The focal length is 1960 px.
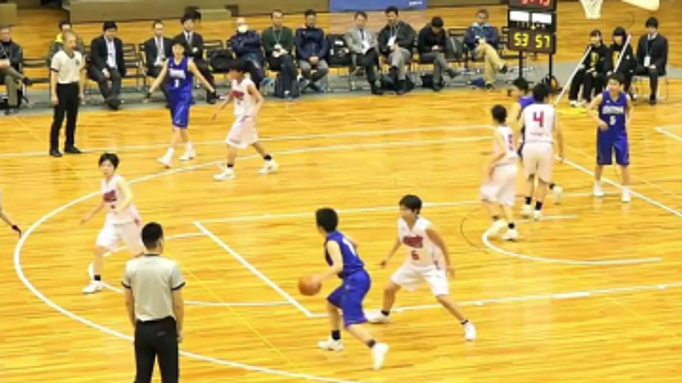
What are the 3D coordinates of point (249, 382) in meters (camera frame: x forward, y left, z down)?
(18.97, 0.88, 1.83)

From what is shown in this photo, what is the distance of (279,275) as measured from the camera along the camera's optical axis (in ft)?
74.6

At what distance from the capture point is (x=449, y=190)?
2661 centimetres

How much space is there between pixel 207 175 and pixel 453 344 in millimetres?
8643

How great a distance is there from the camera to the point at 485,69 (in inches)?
1364

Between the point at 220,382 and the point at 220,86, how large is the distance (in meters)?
15.8

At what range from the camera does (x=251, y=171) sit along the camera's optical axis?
28.4 meters

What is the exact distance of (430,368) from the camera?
63.4 feet

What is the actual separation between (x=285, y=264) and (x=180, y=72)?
566 centimetres

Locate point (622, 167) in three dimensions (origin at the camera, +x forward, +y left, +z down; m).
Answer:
(25.61, -3.69, -0.31)

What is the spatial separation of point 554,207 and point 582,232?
136cm

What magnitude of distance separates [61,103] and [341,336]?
9829mm

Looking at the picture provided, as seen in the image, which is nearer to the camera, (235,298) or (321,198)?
(235,298)

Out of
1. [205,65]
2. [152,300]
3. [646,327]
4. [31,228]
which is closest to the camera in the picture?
[152,300]

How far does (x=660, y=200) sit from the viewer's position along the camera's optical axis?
26085mm

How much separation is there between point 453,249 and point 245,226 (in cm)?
290

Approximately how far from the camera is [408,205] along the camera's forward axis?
19099 millimetres

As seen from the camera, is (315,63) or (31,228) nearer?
(31,228)

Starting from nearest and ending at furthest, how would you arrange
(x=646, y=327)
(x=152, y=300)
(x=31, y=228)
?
1. (x=152, y=300)
2. (x=646, y=327)
3. (x=31, y=228)

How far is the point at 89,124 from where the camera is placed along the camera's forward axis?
3180 cm

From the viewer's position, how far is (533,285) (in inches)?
874

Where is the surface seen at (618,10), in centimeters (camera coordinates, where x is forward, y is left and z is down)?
(4231, -603, -393)

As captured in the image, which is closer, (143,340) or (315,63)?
(143,340)
